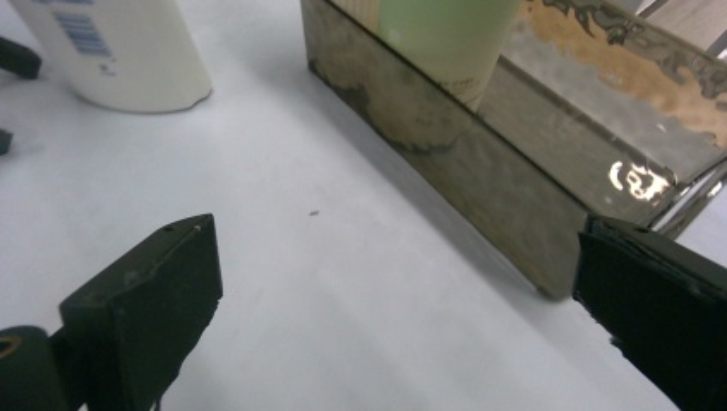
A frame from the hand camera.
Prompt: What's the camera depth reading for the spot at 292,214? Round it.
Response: 24 cm

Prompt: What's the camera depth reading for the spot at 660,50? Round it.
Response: 23 cm

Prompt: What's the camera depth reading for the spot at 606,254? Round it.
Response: 8 cm

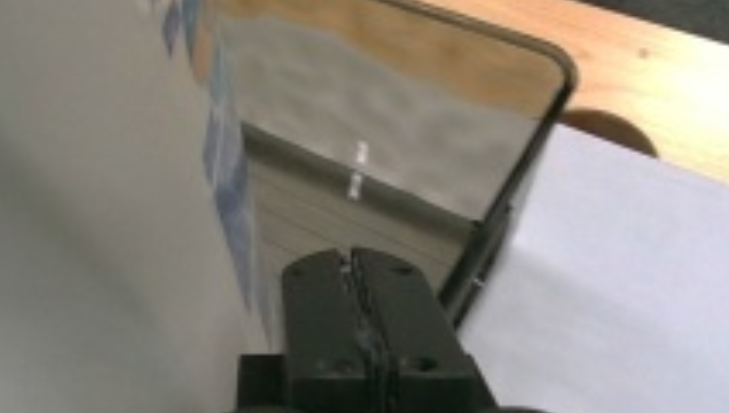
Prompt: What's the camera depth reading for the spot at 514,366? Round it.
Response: 22 cm

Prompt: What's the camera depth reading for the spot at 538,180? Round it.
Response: 26 cm

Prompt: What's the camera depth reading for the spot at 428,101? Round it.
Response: 22 cm

